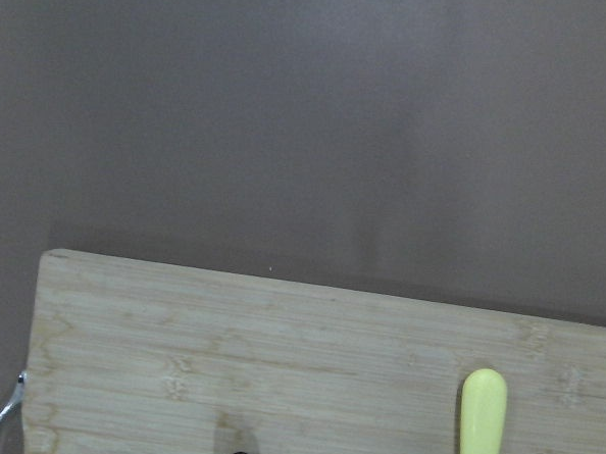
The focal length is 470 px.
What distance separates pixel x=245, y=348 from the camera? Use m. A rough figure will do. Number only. 0.23
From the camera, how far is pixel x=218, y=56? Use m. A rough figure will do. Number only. 0.24
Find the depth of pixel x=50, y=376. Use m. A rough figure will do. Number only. 0.23
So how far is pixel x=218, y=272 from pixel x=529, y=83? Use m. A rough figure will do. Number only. 0.19
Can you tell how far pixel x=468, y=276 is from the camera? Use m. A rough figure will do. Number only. 0.25
